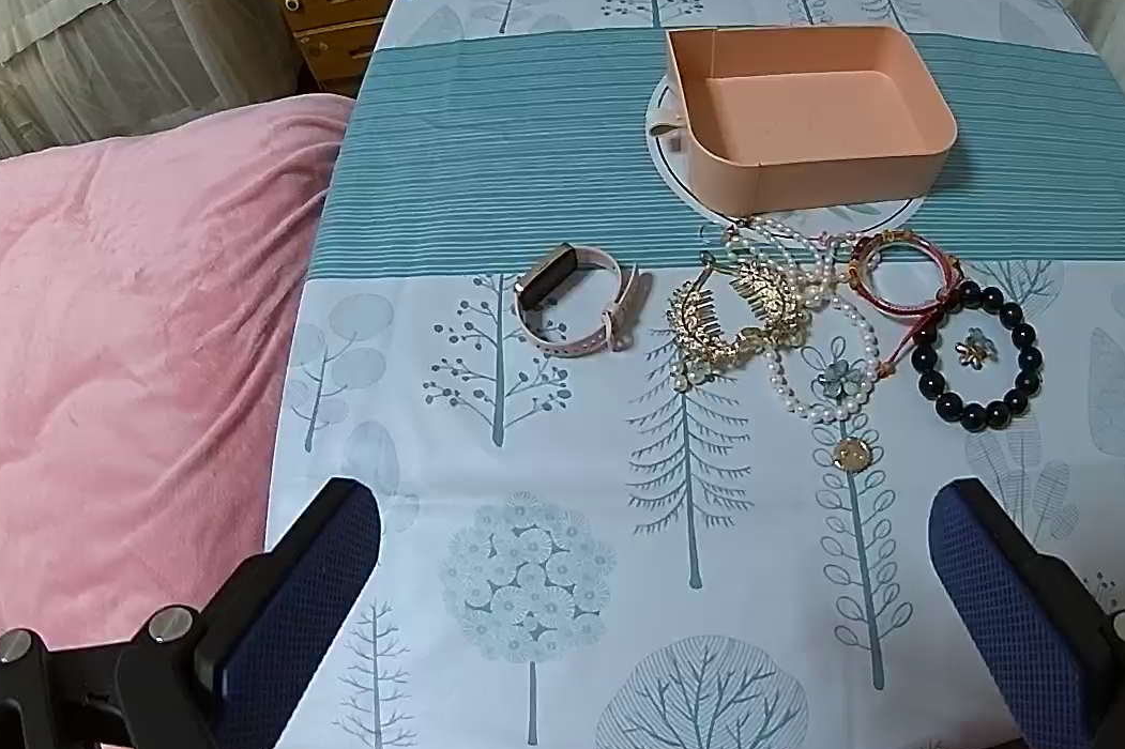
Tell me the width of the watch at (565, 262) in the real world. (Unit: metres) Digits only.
0.064
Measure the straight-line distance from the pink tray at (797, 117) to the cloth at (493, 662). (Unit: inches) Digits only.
15.4
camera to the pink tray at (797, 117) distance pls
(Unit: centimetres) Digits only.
44.4
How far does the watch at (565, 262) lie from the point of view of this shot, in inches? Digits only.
14.8
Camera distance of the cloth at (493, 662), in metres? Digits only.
0.283
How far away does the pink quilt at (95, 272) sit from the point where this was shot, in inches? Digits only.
22.0
